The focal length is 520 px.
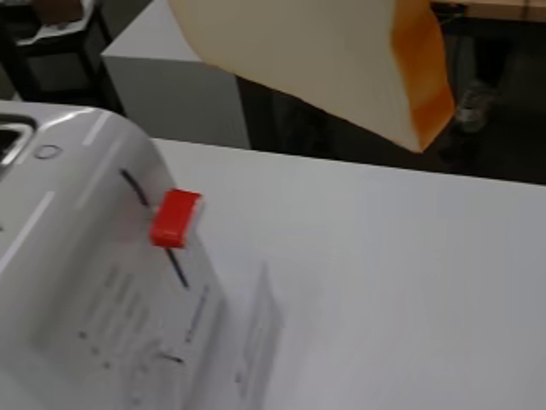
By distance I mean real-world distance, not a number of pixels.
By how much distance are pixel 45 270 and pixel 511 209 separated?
0.432 meters

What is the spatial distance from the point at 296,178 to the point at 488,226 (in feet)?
0.656

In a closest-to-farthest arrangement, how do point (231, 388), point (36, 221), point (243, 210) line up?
1. point (36, 221)
2. point (231, 388)
3. point (243, 210)

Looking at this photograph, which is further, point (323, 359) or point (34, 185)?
point (323, 359)

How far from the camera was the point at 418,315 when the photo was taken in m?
0.441

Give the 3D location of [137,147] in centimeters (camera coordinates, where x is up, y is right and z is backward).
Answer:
(3.1, -7.5, -28.2)

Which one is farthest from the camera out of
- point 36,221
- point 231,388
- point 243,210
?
point 243,210

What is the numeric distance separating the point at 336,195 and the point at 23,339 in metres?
0.380

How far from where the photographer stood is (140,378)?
28.7 centimetres

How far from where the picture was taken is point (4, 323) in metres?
0.200

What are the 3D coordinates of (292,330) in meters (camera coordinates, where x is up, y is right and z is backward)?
(-0.107, 0.015, -0.443)

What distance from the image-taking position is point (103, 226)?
0.823 ft

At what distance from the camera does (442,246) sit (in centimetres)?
48.4

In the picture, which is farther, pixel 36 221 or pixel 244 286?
pixel 244 286

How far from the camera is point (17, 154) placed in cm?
26.0

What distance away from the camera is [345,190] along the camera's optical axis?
0.546 meters

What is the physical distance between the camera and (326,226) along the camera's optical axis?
51.6 centimetres

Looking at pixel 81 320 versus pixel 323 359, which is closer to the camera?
pixel 81 320

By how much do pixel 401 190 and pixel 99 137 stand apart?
1.142 ft

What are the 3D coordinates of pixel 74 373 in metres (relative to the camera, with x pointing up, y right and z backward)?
(-0.075, -0.090, -0.234)

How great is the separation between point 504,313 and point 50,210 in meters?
0.362

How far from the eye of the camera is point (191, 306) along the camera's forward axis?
1.149ft

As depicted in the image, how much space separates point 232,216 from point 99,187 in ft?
0.949
